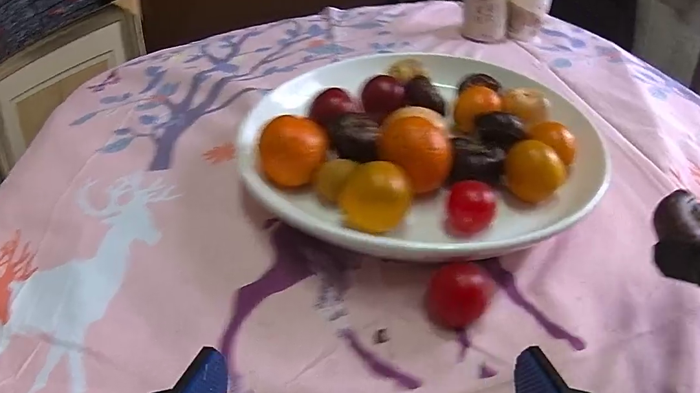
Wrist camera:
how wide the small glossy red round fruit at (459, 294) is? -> Approximately 2.9 centimetres.
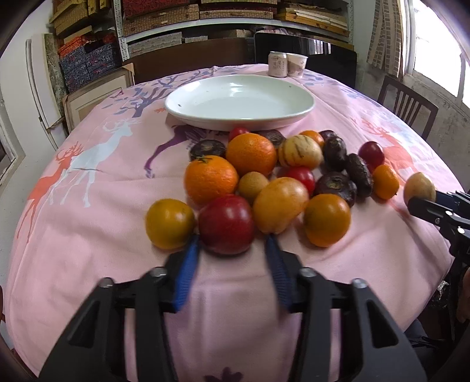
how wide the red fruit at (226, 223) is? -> Approximately 3.6 centimetres.
